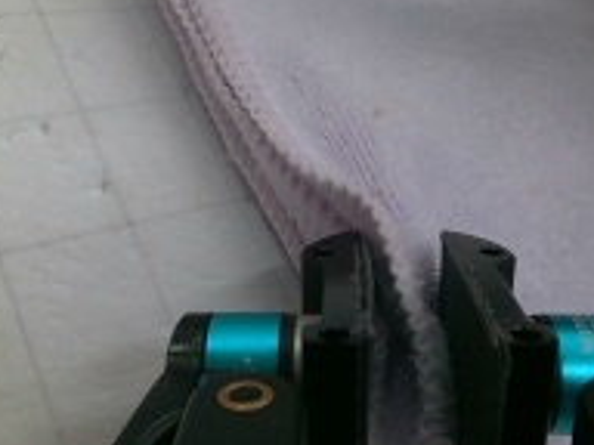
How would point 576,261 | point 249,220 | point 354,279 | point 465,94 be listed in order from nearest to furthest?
point 354,279, point 249,220, point 576,261, point 465,94

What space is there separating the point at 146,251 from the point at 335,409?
4.9cm

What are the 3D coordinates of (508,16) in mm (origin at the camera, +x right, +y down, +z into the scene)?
(55, -53, 173)

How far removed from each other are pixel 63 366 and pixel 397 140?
0.235ft

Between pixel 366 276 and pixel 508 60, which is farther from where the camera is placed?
pixel 508 60

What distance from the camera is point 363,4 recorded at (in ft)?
0.507

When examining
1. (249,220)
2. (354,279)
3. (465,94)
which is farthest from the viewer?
(465,94)

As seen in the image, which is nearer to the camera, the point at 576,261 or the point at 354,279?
the point at 354,279

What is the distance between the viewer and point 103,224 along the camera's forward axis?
110 mm

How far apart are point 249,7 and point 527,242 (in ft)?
0.233

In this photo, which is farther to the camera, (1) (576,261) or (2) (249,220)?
(1) (576,261)

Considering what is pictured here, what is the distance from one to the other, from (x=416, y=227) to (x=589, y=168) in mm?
63

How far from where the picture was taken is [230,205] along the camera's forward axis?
4.47 inches

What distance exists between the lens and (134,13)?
0.138 m

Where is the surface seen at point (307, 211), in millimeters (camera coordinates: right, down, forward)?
(2, -2, 101)

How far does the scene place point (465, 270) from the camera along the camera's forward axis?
0.087 metres

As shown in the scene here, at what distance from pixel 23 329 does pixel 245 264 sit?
0.036 metres

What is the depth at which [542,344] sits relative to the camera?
0.231 ft

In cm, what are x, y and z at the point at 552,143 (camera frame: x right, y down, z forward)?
(5.9, -1.8, 15.3)

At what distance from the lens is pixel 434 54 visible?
0.155 m

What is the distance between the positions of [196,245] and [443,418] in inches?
1.97

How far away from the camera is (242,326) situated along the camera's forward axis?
7.8 cm

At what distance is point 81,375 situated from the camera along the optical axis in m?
0.096
